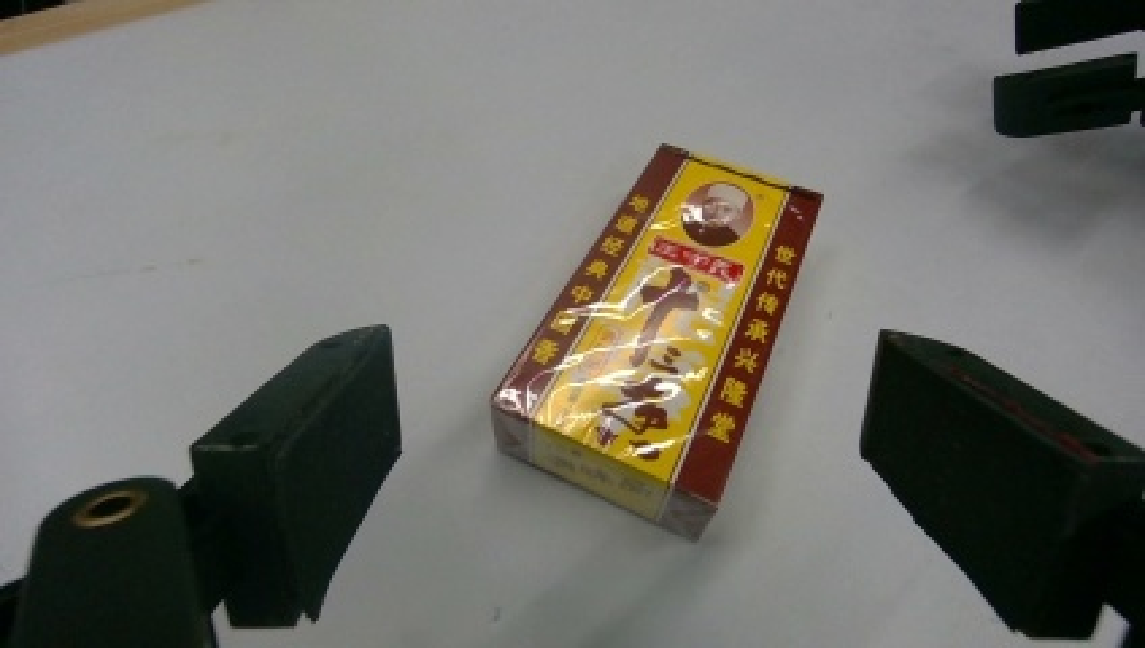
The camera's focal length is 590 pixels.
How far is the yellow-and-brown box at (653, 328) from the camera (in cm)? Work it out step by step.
Physical span ~ 5.6 cm
Edge pixels: (562, 295), (762, 369)
Span in pixels = sqrt((762 - 562)**2 + (369 - 295)**2) = 213 px
Depth = focal length * physical span / span in pixels = 590 * 5.6 / 213 = 15.5 cm
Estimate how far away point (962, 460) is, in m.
0.074
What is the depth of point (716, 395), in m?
0.145
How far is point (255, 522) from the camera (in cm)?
6.3
